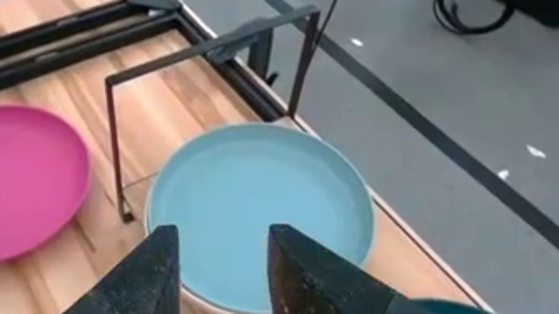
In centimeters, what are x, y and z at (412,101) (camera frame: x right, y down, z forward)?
(47.1, -20.4, 209.2)

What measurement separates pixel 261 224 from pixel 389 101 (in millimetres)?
1681

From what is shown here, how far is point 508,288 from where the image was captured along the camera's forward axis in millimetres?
1610

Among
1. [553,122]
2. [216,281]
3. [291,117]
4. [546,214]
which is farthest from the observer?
[553,122]

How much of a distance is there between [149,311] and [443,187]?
72.11 inches

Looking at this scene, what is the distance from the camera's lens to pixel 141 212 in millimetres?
476

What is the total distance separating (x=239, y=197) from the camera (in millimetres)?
476

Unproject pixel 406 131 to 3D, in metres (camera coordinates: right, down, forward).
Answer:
(0.423, -0.090, 1.981)

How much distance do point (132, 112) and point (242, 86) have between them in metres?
0.137

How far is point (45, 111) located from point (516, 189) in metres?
1.645

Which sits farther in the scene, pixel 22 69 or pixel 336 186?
pixel 22 69

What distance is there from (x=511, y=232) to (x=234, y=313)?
152.5cm

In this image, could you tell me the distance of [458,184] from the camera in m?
1.845

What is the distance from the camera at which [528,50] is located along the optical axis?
2402 millimetres

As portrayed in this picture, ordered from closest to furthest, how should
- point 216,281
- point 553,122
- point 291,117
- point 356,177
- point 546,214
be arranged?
1. point 216,281
2. point 356,177
3. point 291,117
4. point 546,214
5. point 553,122

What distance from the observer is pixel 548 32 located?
2504 millimetres

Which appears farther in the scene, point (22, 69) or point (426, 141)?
point (426, 141)

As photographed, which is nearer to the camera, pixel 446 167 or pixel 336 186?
pixel 336 186

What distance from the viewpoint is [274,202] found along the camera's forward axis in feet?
1.574

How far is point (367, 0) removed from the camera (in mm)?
2528

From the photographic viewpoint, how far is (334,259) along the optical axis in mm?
91

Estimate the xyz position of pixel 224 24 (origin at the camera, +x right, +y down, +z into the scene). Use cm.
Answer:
(-23.9, -56.3, 229.5)

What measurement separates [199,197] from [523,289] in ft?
4.565
